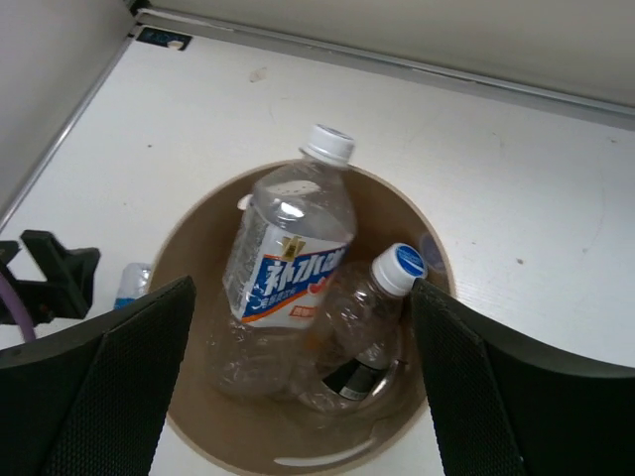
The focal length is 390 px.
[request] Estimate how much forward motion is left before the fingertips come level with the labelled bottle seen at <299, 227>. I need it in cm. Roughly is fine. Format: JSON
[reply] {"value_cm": 7}
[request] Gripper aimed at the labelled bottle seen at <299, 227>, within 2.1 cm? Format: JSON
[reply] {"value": false}
